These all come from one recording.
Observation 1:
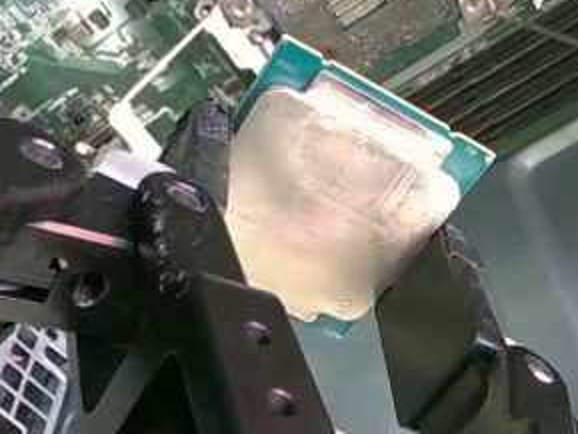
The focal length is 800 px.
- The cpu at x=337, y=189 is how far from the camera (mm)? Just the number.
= 143
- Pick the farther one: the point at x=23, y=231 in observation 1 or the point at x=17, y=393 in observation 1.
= point at x=17, y=393 in observation 1
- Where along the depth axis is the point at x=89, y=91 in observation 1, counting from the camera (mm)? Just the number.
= 313
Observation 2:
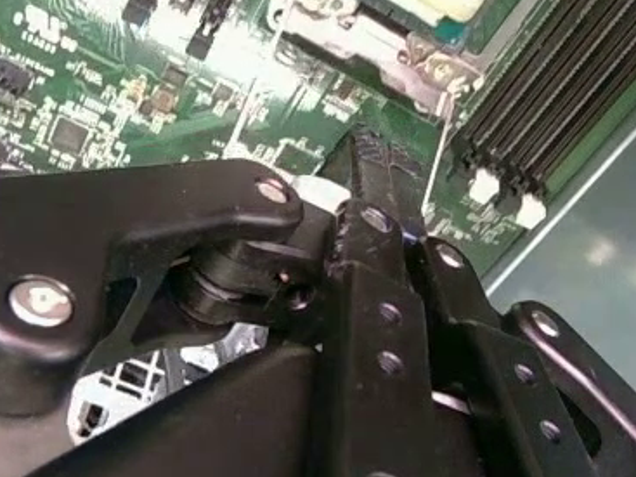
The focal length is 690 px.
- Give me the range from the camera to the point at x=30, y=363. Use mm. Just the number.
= 65
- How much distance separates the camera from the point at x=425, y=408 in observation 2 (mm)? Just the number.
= 78
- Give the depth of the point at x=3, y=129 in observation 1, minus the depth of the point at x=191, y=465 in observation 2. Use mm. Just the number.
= 39
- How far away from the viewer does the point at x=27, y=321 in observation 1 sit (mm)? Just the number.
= 102
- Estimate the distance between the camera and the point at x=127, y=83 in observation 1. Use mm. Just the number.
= 312
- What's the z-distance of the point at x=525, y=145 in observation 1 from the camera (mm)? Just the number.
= 326
